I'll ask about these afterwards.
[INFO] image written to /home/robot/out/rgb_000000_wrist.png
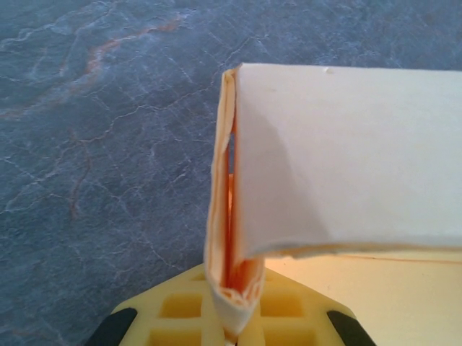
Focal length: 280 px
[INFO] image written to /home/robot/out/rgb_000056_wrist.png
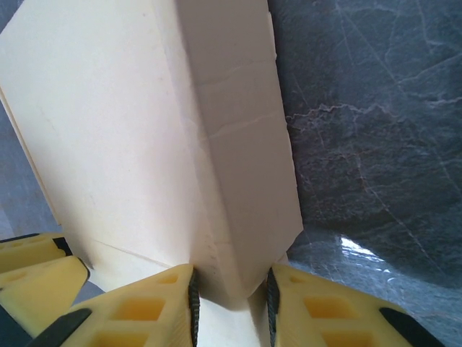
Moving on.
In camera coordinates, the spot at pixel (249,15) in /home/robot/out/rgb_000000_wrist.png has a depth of 235 millimetres.
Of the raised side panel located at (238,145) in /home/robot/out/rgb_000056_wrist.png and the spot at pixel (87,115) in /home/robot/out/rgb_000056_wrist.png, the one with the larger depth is the spot at pixel (87,115) in /home/robot/out/rgb_000056_wrist.png.
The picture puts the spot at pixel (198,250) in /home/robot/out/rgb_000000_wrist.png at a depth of 139 millimetres.
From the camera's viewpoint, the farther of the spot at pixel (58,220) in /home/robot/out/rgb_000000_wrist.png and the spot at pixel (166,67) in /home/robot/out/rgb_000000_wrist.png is the spot at pixel (166,67) in /home/robot/out/rgb_000000_wrist.png.
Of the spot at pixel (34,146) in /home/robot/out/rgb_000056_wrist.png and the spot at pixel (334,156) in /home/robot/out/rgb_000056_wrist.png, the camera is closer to the spot at pixel (334,156) in /home/robot/out/rgb_000056_wrist.png.
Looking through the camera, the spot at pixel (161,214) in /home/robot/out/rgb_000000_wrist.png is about 140 millimetres away.
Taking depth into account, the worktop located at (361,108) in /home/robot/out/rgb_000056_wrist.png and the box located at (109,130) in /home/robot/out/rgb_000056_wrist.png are 79 millimetres apart.
